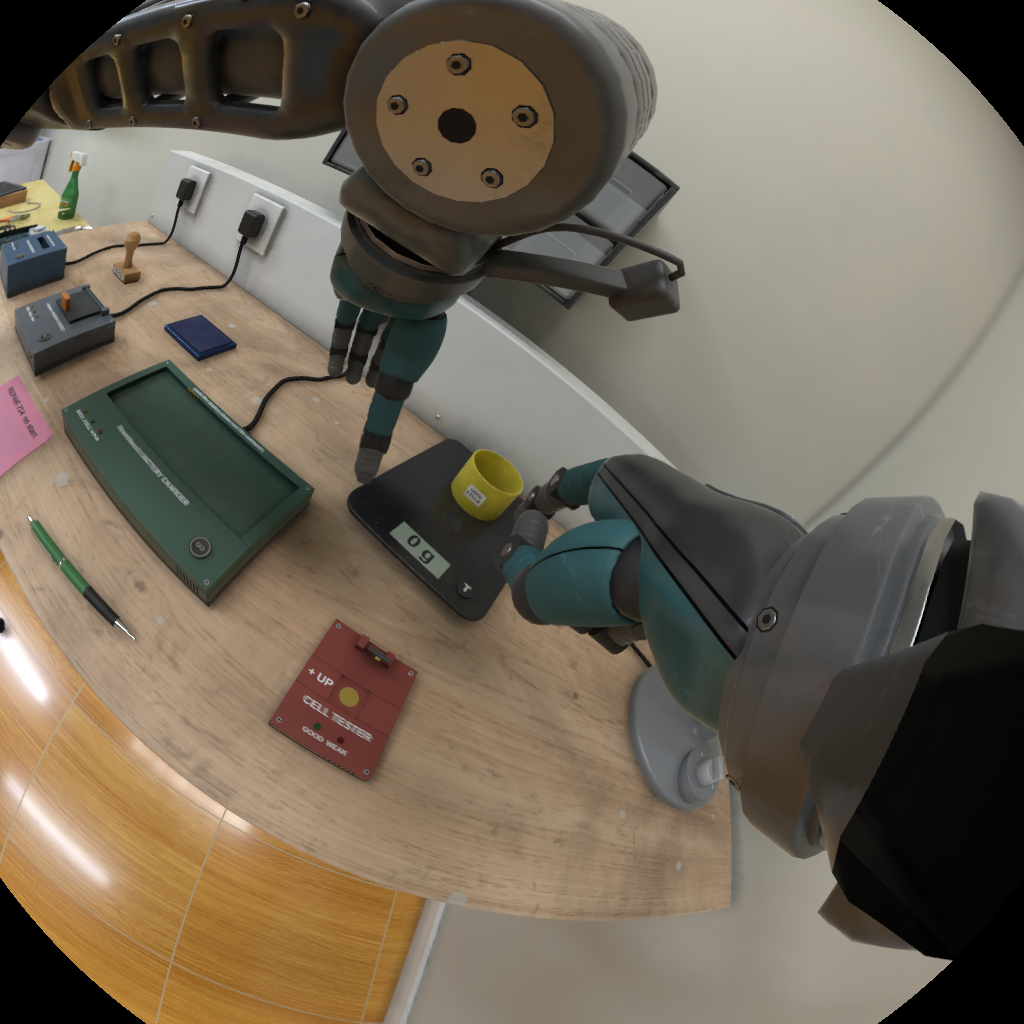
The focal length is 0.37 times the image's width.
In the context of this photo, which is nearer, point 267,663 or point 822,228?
point 267,663

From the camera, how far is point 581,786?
284mm

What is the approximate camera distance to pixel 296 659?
0.222m

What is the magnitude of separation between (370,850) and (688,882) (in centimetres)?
36.3

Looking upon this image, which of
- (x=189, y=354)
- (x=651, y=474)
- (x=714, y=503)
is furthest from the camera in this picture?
(x=189, y=354)

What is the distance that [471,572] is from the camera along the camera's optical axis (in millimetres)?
361

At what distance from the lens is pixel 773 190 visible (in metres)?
0.322

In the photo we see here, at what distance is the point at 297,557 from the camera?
27.2 cm

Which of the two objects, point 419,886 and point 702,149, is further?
point 702,149

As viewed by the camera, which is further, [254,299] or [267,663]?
[254,299]

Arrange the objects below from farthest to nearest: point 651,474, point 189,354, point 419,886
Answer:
point 189,354 > point 419,886 > point 651,474

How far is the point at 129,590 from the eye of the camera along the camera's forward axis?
159mm

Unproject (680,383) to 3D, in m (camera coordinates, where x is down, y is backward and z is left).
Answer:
(-0.202, -0.533, -0.265)

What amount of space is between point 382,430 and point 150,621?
0.680ft

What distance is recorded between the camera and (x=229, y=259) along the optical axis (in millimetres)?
404

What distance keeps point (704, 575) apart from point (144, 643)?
294mm

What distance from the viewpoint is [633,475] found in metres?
0.108

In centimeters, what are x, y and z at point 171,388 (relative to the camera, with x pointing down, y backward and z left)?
(-11.7, -24.3, 32.3)

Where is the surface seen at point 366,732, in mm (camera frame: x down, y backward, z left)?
(143, -205, 94)

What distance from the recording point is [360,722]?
0.207m

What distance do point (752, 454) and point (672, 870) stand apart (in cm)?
62.7

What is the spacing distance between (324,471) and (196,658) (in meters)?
0.220

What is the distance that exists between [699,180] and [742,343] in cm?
26.5
